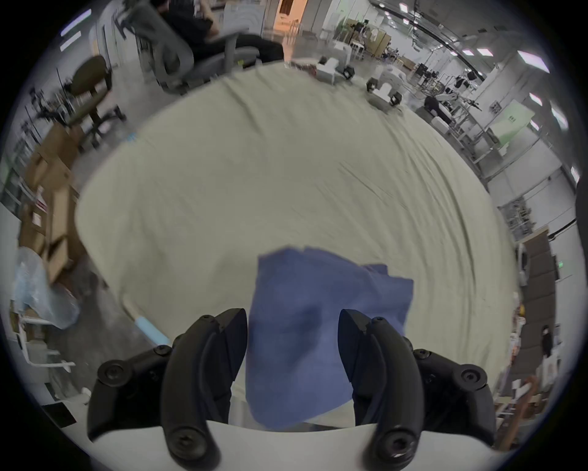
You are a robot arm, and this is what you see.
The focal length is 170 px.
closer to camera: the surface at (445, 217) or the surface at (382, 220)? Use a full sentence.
Depth-wise, of the surface at (445, 217) and the surface at (382, 220), the nearer is the surface at (382, 220).
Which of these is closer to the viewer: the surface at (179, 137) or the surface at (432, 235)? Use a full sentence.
The nearer to the camera, of the surface at (179, 137) and the surface at (432, 235), is the surface at (179, 137).
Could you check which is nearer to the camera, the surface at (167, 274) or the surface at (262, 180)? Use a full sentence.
The nearer to the camera, of the surface at (167, 274) and the surface at (262, 180), is the surface at (167, 274).
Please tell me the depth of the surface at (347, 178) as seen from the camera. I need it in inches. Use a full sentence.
The distance from the camera to the surface at (347, 178) is 11.8 inches.
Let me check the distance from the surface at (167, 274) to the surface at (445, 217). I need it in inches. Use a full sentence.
The surface at (167, 274) and the surface at (445, 217) sit about 22.9 inches from each other.
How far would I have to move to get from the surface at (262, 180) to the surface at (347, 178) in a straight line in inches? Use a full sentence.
distance from the surface at (262, 180) to the surface at (347, 178) is roughly 6.2 inches
